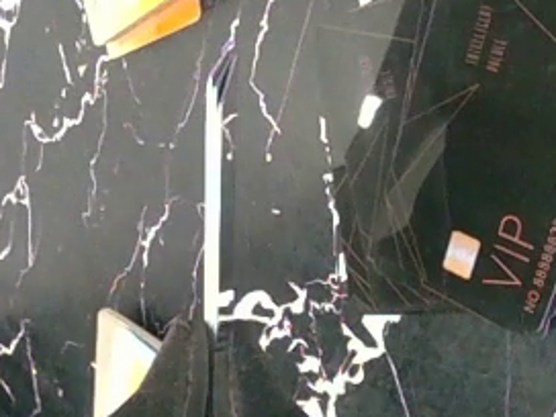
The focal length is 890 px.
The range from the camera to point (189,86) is thirty-one centimetres.
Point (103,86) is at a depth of thirty-five centimetres.
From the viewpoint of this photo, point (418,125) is twenty-four centimetres away.
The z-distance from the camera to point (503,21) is twenty-two centimetres.
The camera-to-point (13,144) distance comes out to forty centimetres.
